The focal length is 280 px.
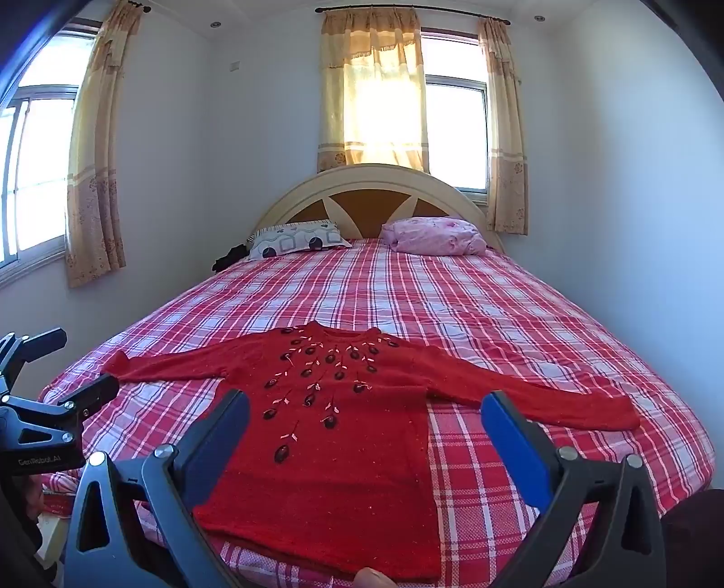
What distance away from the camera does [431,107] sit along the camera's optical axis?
1619 mm

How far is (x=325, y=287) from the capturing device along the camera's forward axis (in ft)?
3.252

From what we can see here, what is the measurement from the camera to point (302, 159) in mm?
1833

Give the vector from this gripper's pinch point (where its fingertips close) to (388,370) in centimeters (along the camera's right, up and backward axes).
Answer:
(4.4, -7.4, -37.7)

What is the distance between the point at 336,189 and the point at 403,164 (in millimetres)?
517

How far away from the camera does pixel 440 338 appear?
24.87 inches

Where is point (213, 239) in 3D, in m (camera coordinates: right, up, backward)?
(-1.306, 0.621, -2.094)

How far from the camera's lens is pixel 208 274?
2.169 m

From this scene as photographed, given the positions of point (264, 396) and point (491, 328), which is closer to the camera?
point (264, 396)

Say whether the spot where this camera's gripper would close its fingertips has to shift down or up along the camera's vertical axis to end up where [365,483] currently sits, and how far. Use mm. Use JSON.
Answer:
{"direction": "down", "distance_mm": 166}

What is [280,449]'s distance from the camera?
0.333 m

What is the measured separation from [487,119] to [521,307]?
1687 millimetres

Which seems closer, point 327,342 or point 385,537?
point 385,537

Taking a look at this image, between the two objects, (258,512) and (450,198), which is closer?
(258,512)

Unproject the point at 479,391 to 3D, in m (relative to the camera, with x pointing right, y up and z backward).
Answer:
(0.194, -0.135, -0.427)

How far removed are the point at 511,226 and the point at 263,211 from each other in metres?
1.887

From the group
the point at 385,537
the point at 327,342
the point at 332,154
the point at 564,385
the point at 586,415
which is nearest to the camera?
the point at 385,537

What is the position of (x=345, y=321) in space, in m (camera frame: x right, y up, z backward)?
(-0.049, -0.028, -0.725)

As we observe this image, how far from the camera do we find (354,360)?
55.1 cm

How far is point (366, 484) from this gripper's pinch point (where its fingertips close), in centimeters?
22.4

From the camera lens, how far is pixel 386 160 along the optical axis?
1.778 metres

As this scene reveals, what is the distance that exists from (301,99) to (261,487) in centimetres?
232.1

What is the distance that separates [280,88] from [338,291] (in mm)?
1914

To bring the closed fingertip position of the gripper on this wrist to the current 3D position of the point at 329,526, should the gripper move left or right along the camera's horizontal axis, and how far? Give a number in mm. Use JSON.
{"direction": "left", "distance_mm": 39}

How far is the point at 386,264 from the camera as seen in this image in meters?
1.281

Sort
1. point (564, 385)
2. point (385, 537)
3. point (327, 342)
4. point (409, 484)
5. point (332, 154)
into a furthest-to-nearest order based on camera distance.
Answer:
1. point (332, 154)
2. point (327, 342)
3. point (564, 385)
4. point (409, 484)
5. point (385, 537)

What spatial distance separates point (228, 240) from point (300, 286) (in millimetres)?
1493
